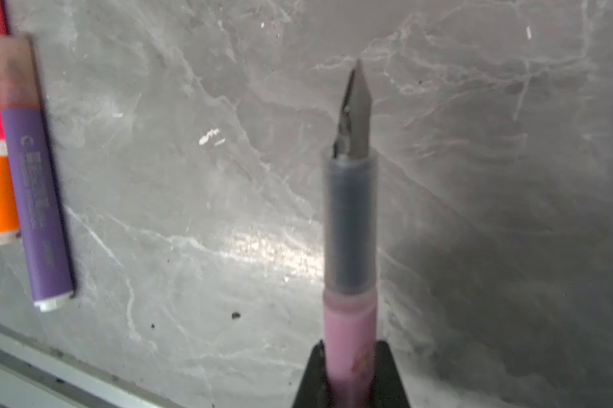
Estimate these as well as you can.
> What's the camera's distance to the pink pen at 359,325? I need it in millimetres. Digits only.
68
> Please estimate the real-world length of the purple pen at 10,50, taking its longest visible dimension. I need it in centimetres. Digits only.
13.4
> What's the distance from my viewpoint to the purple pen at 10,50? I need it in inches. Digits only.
6.7
